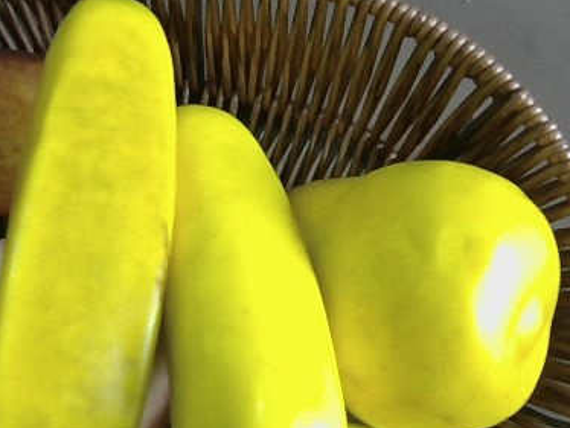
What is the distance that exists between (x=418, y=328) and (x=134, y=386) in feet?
0.224

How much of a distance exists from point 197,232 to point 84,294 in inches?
1.20

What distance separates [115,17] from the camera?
0.196m

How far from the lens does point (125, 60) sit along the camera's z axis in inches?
7.36

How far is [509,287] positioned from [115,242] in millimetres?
97

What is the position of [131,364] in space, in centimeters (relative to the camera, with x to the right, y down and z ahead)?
(-3.4, 3.3, 15.6)

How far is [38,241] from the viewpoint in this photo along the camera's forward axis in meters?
0.159

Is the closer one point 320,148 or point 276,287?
point 276,287

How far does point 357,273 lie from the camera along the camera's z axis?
0.588ft

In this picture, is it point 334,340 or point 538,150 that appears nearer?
point 334,340

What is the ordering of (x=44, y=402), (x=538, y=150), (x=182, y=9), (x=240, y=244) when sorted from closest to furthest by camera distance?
1. (x=44, y=402)
2. (x=240, y=244)
3. (x=538, y=150)
4. (x=182, y=9)

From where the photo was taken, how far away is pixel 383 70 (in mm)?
227

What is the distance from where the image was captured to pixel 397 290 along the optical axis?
6.83 inches

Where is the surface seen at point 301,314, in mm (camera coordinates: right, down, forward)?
(4, 24, 167)

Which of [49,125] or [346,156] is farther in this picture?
[346,156]

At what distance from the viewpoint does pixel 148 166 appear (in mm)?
173

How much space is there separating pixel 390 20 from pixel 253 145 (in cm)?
5.7

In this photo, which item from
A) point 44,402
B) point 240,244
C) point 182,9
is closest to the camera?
point 44,402

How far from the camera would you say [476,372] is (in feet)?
0.566

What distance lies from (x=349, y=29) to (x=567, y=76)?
8.3 cm

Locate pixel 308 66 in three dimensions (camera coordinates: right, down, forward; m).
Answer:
(0.008, -0.050, 0.237)

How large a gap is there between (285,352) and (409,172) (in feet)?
0.205

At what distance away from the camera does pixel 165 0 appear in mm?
235
